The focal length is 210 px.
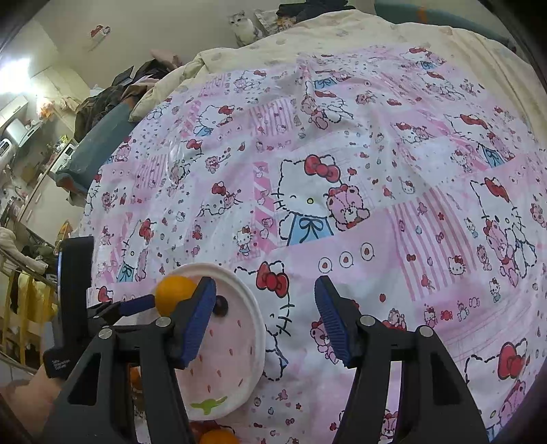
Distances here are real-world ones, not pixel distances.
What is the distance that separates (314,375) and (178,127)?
568 mm

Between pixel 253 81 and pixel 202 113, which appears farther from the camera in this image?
pixel 253 81

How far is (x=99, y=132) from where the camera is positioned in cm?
46.6

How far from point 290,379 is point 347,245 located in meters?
0.147

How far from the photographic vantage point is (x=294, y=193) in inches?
10.55

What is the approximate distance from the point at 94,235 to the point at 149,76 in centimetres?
85.8

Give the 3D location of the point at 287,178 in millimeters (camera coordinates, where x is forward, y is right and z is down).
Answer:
(287, 30, -69)

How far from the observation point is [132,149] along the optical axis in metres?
0.469

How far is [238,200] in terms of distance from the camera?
0.303 metres

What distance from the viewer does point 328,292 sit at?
98mm

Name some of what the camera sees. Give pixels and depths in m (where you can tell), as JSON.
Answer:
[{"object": "cat", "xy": [244, 25]}, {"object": "cream quilt", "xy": [341, 33]}, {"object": "pink Hello Kitty cloth", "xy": [341, 170], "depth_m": 0.252}]

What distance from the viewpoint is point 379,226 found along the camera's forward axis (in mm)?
192

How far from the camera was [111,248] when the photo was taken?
35.6 centimetres

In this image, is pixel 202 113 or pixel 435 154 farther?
pixel 202 113

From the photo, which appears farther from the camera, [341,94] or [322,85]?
[322,85]

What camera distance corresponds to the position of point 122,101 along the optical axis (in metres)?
0.599

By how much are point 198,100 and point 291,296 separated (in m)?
0.562

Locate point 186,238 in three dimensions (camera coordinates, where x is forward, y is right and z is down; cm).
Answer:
(29.7, -11.6, 1.6)
